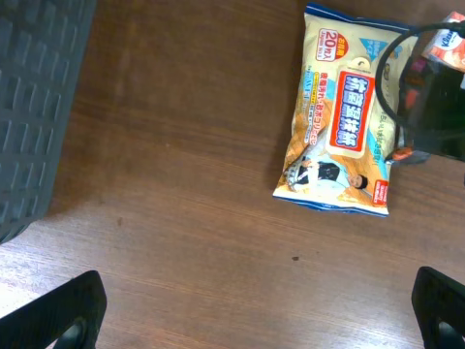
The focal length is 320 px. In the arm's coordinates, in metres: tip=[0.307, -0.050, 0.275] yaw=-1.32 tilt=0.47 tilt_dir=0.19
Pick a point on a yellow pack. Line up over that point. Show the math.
Yellow pack: at (334, 179)
Where the gripper would land: (253, 205)
Error right in the image ≈ 0.091 m
Error up in the image ≈ 0.032 m
Image right, in the arm's axes = (cos(yaw), sin(yaw)) = (cos(-1.32), sin(-1.32)) = (0.248, -0.969)
Image up, in the arm's axes = (-sin(yaw), cos(yaw)) = (0.969, 0.248)
Move = error right * image right + error up * image up = 0.091 * (0.248, -0.969) + 0.032 * (0.969, 0.248) = (0.054, -0.080) m
Target = tip + move = (0.307, -0.050) + (0.054, -0.080) = (0.361, -0.130) m
Length of the move = sqrt(0.054^2 + (-0.080)^2) = 0.097 m
Lined up already (within 0.02 m)? 0.097 >= 0.02, so no
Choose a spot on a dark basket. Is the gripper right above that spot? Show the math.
Dark basket: at (18, 38)
Where the gripper would land: (253, 205)
Error right in the image ≈ -0.186 m
Error up in the image ≈ 0.141 m
Image right, in the arm's axes = (cos(yaw), sin(yaw)) = (cos(-1.32), sin(-1.32)) = (0.248, -0.969)
Image up, in the arm's axes = (-sin(yaw), cos(yaw)) = (0.969, 0.248)
Move = error right * image right + error up * image up = -0.186 * (0.248, -0.969) + 0.141 * (0.969, 0.248) = (0.091, 0.215) m
Target = tip + move = (0.307, -0.050) + (0.091, 0.215) = (0.398, 0.165) m
Length of the move = sqrt(0.091^2 + 0.215^2) = 0.233 m
Lined up (within 0.02 m)? 0.233 >= 0.02, so no
